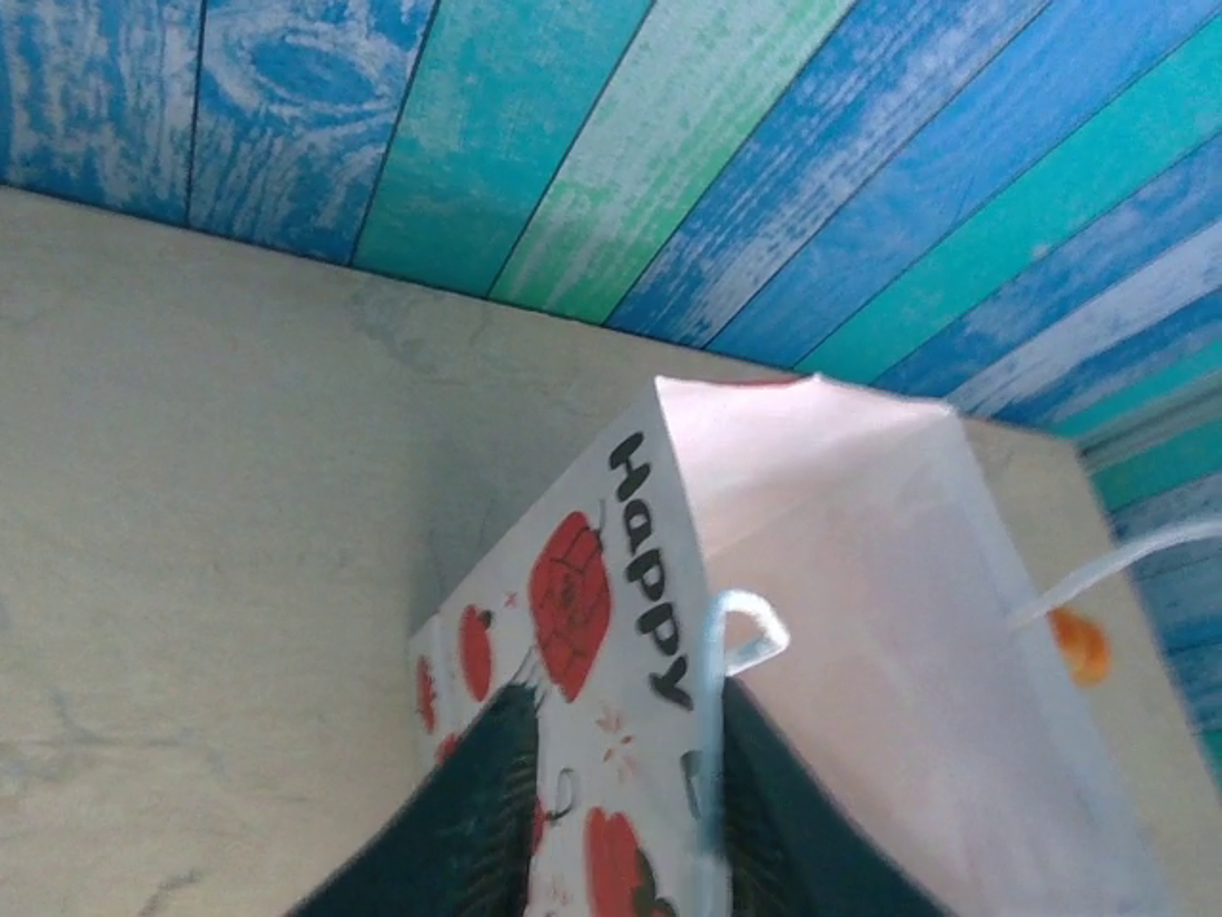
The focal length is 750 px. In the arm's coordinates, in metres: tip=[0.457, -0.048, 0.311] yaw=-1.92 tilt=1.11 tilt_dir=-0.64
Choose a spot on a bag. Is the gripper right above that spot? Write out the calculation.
Bag: at (833, 501)
Spot straight below the gripper: (283, 860)
Gap right in the image ≈ 0.139 m
Gap up in the image ≈ 0.109 m
Image right, in the arm's axes = (cos(yaw), sin(yaw)) = (cos(-1.92), sin(-1.92)) = (-0.342, -0.940)
Image up, in the arm's axes = (-sin(yaw), cos(yaw)) = (0.940, -0.342)
Move = gap right × image right + gap up × image up = 0.139 × (-0.342, -0.940) + 0.109 × (0.940, -0.342) = (0.055, -0.168) m
Target = tip + move = (0.457, -0.048) + (0.055, -0.168) = (0.512, -0.216) m
Distance to move = √(0.055² + (-0.168)²) = 0.177 m
Lined up (within 0.02 m)? 0.177 ≥ 0.02, so no
